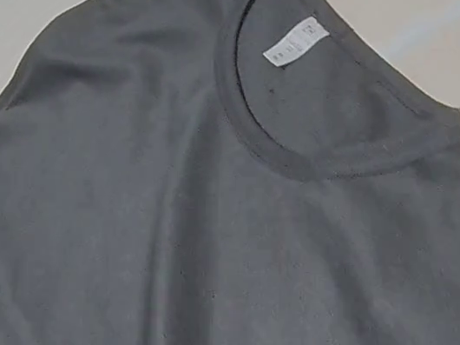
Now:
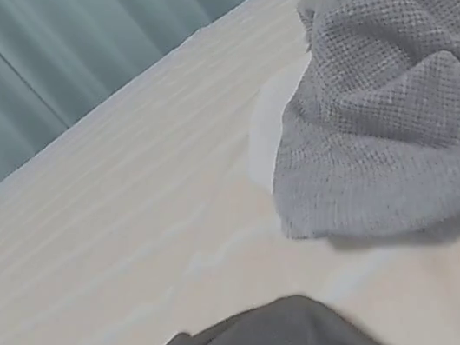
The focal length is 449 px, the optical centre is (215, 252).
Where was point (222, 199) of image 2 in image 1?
out of view
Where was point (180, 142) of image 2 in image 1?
out of view
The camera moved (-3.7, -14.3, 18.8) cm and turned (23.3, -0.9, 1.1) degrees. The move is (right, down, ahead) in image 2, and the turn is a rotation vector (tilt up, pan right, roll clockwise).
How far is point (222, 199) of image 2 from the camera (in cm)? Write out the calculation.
Same point in image 1: out of view, so can't triangulate
Estimated depth ~ 33.8 cm
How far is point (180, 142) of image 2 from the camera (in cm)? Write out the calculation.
Same point in image 1: out of view, so can't triangulate
Estimated depth ~ 49.9 cm
